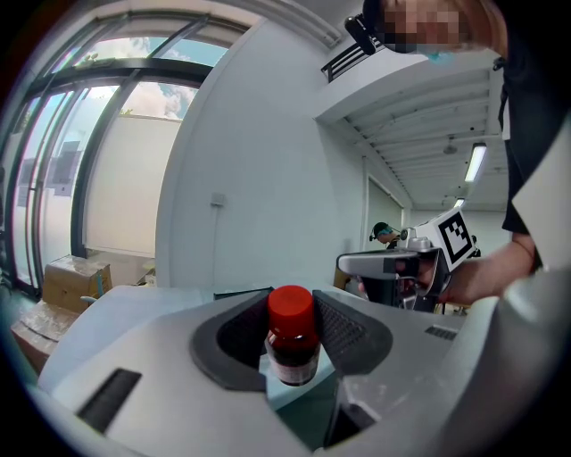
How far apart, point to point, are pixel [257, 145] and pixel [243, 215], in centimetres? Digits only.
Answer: 56.6
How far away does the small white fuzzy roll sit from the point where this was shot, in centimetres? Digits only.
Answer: not in this picture
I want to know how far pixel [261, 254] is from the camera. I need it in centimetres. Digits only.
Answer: 103.1
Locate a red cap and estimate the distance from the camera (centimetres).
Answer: [291, 309], 8.2 centimetres
